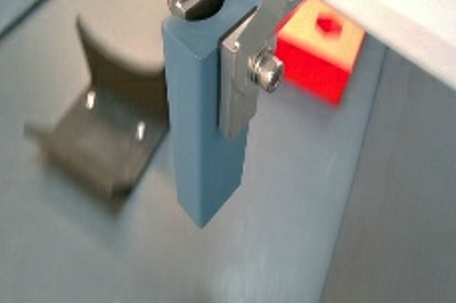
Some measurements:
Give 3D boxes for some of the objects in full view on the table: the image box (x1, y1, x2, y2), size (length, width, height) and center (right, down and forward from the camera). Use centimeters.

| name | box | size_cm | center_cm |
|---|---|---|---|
| dark curved metal bracket | [26, 18, 169, 199] | [11.8, 11.0, 6.0] | [-14.2, -2.3, 33.4] |

